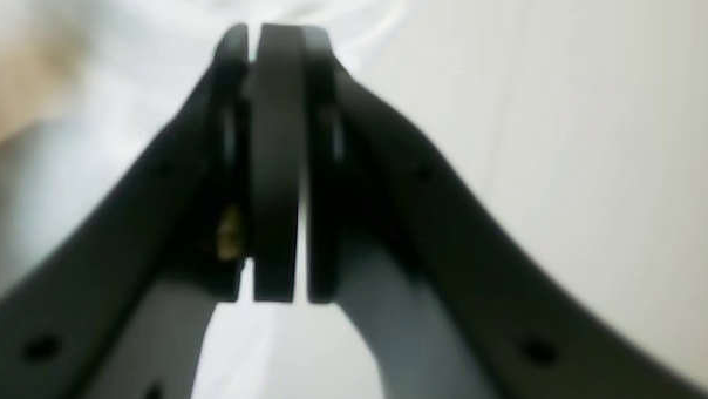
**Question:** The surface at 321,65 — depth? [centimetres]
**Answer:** 10.1 centimetres.

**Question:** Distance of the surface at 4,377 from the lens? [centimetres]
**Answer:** 5.4 centimetres.

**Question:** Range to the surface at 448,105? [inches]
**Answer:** 9.9 inches.

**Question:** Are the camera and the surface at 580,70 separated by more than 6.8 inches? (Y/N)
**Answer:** Y.

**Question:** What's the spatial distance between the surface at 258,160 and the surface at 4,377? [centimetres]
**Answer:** 4.3 centimetres.

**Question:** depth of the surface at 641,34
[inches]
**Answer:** 13.1 inches.

